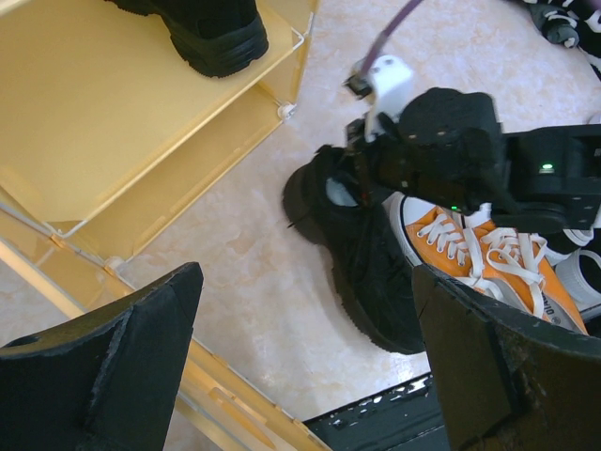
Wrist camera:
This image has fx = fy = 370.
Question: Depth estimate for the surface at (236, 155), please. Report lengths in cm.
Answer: roughly 55.0 cm

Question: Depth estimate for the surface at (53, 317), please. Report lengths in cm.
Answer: roughly 45.0 cm

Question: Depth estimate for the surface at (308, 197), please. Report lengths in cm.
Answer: roughly 46.1 cm

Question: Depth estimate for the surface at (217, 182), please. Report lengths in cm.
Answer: roughly 53.5 cm

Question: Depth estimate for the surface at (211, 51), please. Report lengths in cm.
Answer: roughly 37.4 cm

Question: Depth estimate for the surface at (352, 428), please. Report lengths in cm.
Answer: roughly 46.0 cm

